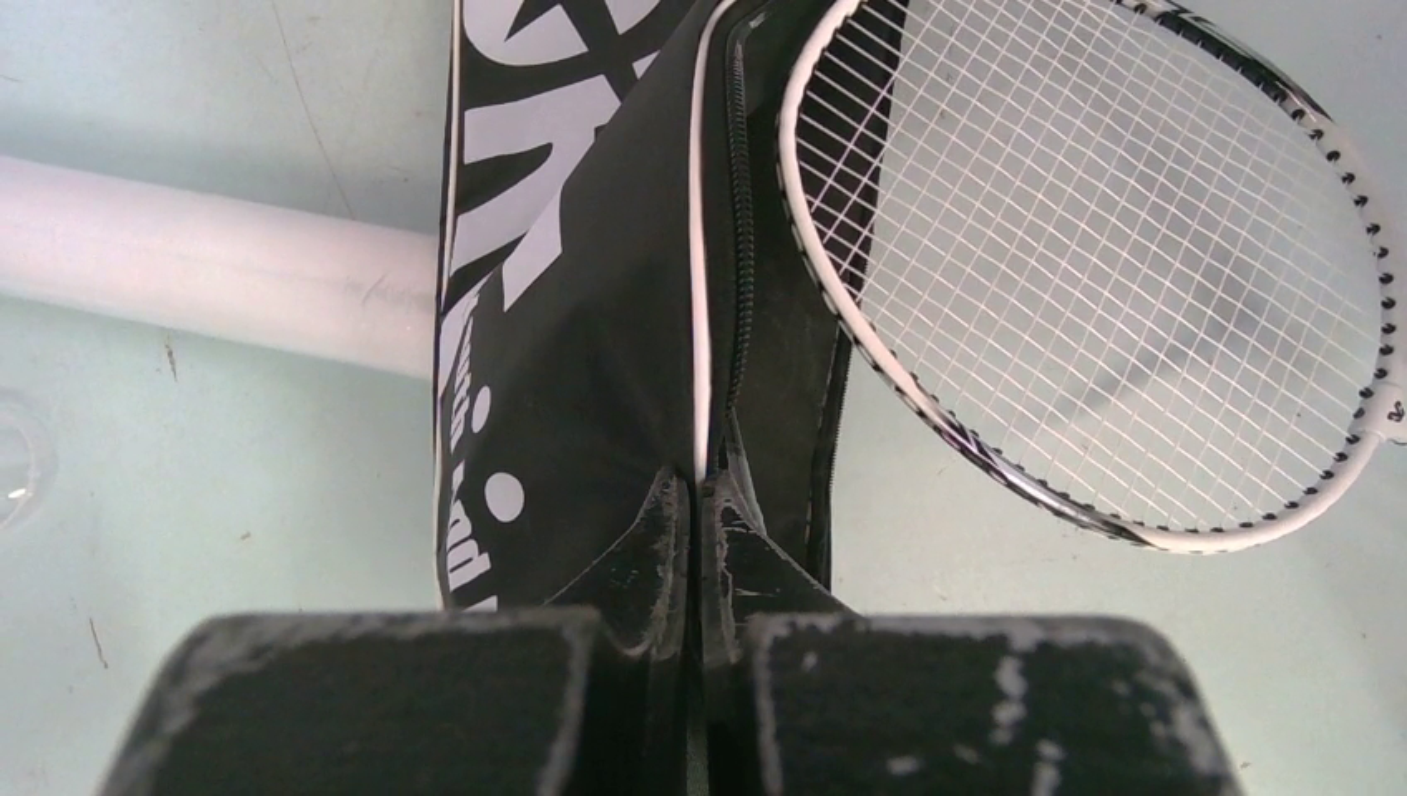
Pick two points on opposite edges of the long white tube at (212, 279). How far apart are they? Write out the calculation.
Actual size ≈ 6.2 cm
Edge pixels: (202, 332), (228, 199)
Apparent size = √((228 - 202)² + (332 - 199)²) = 136 px
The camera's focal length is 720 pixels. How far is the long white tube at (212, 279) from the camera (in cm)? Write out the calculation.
Depth = focal length · actual size / apparent size = 720 · 6.2 / 136 = 32.8 cm
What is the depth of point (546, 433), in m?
0.164
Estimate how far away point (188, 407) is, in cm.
35.7
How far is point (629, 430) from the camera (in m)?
0.146
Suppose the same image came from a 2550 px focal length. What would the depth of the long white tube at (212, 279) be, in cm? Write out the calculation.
Depth = focal length · actual size / apparent size = 2550 · 6.2 / 136 = 116.2 cm
